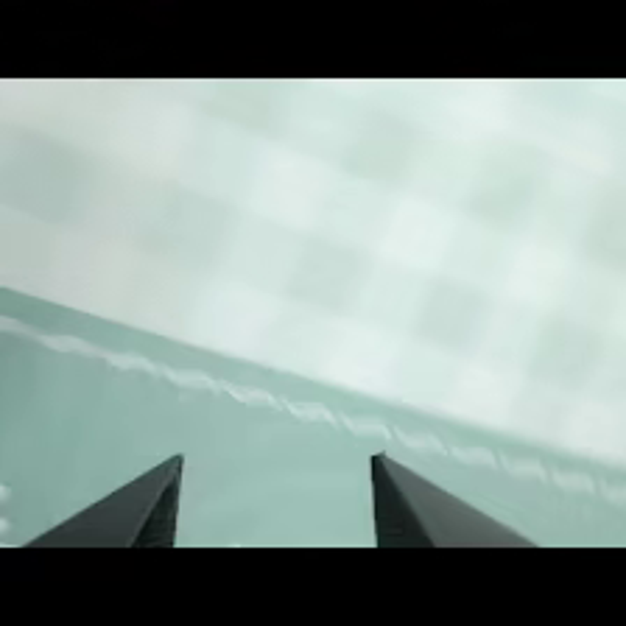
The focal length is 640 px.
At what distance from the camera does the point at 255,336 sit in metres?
0.35

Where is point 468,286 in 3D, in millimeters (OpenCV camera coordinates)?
(112, -35, 364)

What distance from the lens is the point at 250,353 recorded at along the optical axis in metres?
0.35

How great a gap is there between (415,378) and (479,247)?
8.3 centimetres

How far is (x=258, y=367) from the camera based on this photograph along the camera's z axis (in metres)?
0.35

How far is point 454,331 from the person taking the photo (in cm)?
36.7

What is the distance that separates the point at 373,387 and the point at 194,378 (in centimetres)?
10.1

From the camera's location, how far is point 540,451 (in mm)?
389

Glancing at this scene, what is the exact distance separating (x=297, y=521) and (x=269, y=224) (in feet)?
0.56

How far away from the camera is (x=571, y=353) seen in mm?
381

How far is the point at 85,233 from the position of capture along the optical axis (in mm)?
331

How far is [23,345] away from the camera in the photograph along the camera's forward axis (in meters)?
0.34

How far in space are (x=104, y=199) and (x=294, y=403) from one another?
0.491 feet

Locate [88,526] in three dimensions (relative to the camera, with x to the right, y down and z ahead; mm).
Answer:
(-40, 39, 140)

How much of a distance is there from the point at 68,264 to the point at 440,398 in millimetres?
219

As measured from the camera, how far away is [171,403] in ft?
1.16

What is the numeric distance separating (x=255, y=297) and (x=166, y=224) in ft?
0.20

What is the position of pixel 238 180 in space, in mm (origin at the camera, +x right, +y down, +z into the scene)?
(-17, -89, 338)
